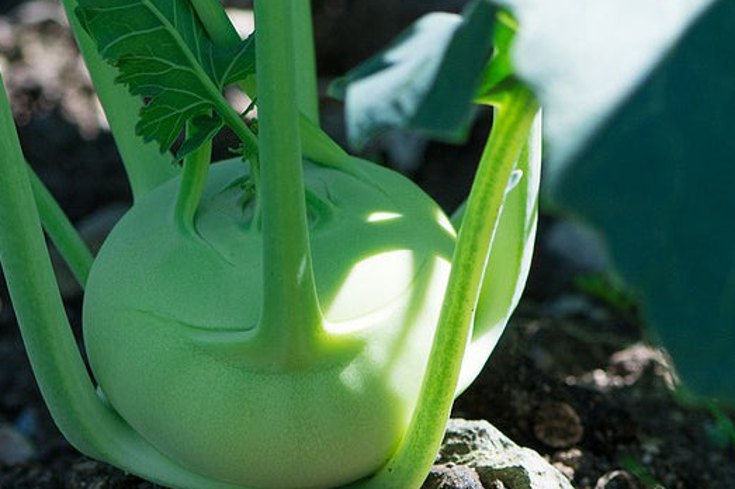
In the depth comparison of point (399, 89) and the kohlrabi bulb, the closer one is point (399, 89).
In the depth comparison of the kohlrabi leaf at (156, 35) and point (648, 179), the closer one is point (648, 179).
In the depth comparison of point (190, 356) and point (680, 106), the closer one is point (680, 106).
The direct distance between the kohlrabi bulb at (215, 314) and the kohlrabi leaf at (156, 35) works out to 6 cm.
